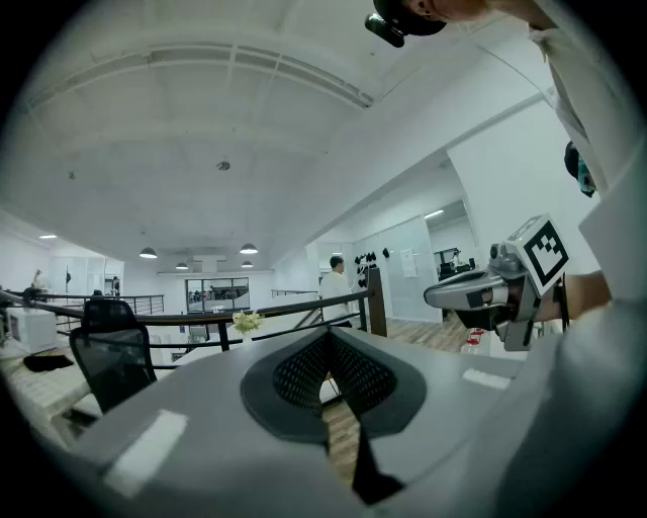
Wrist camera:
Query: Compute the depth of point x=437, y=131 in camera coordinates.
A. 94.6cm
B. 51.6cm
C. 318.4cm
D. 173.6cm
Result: A
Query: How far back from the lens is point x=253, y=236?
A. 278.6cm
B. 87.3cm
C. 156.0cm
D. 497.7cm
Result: D
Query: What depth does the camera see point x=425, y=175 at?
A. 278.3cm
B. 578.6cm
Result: A
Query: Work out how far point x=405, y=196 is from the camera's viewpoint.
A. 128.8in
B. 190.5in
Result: A
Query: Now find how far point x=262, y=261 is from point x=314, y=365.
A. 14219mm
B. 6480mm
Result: B
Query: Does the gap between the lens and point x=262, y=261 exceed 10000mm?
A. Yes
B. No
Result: B
